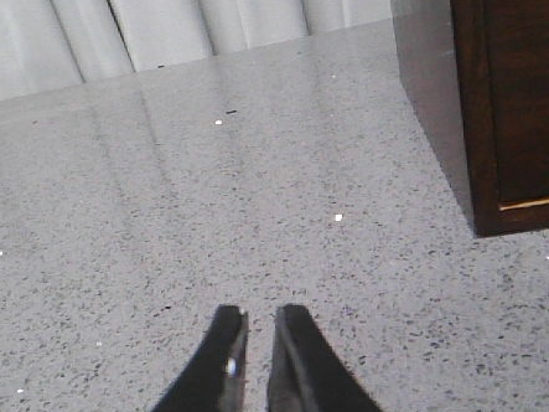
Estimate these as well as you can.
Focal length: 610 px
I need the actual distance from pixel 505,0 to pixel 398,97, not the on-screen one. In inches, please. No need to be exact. 10 in
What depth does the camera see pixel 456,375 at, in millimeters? 219 mm
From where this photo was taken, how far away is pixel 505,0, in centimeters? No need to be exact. 24 cm
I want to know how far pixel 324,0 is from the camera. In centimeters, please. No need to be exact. 75 cm
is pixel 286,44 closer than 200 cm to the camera yes
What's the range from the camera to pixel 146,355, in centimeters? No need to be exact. 27 cm
